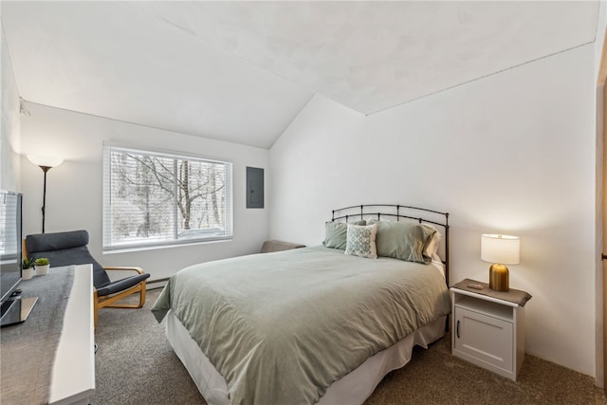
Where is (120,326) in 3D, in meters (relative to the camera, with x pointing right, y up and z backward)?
(-1.84, -1.25, -2.62)

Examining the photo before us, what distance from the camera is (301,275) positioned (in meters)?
1.99

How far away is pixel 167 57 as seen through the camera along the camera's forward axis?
2934 mm

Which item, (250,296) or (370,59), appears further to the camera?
(370,59)

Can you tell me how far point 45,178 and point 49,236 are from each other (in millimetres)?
708

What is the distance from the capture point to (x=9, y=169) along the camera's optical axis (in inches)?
94.1

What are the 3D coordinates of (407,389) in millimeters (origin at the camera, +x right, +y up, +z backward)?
(704, -1266, -1761)

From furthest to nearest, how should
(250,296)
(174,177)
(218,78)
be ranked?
(174,177) > (218,78) > (250,296)

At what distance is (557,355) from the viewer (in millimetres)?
2072

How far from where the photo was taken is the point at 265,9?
5.47ft

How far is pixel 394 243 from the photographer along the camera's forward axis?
8.57 feet

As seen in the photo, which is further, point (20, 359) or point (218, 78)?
point (218, 78)

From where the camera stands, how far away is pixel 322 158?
4.00 m

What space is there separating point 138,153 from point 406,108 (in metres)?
3.64

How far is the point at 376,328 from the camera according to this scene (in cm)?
162

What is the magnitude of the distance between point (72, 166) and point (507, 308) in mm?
4779

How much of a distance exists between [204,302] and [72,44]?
9.44 feet

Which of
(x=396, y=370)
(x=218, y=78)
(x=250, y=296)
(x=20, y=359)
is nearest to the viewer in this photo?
(x=20, y=359)

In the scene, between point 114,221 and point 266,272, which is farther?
point 114,221

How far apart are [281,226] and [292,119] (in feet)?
6.23

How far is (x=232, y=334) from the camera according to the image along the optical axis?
1386 mm

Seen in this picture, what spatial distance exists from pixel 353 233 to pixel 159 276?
2.91 metres

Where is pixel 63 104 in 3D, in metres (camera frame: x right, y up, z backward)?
(-2.85, 1.16, -3.08)
